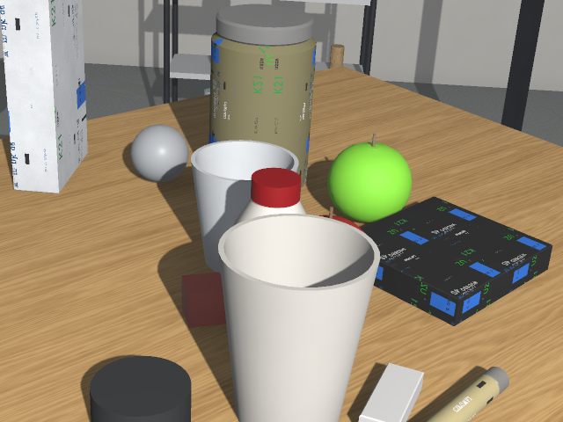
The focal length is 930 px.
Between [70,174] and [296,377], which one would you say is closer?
[296,377]

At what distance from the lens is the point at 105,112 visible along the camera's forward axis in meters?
2.700

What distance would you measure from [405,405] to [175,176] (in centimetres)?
34.4

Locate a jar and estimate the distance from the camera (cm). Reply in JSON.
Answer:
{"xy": [263, 77], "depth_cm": 72.5}

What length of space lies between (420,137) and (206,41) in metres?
2.226

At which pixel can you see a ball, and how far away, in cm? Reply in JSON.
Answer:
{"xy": [159, 153], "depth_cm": 76.9}

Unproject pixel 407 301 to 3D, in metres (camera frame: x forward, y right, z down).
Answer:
(0.640, 0.087, 0.062)

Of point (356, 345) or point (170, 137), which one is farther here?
point (170, 137)

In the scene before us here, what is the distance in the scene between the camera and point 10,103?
73.6 centimetres

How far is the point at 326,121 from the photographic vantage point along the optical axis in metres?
0.957

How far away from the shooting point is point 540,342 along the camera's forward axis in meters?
0.606

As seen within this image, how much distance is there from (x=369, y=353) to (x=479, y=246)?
0.143m

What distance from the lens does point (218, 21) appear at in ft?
2.407

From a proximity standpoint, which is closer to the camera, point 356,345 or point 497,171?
point 356,345

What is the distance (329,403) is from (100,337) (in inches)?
6.55

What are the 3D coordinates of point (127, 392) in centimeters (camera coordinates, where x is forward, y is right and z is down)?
(49.4, -8.2, 9.6)

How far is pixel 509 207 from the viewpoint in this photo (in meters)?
0.791

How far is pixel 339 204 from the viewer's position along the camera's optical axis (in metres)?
0.733

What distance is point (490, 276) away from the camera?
636 mm
